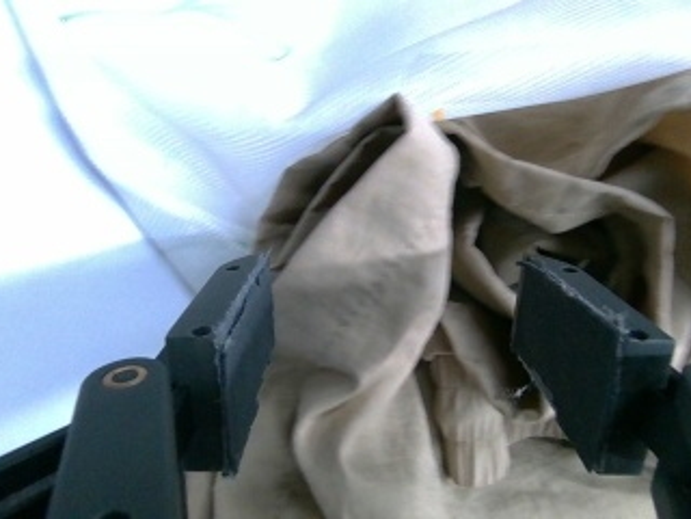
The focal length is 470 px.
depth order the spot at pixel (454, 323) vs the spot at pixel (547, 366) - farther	the spot at pixel (454, 323)
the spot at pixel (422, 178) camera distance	9.4 cm
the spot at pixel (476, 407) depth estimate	14.2 cm
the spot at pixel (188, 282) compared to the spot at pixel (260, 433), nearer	the spot at pixel (260, 433)
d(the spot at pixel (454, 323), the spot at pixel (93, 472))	9.9 cm
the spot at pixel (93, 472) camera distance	4.9 cm
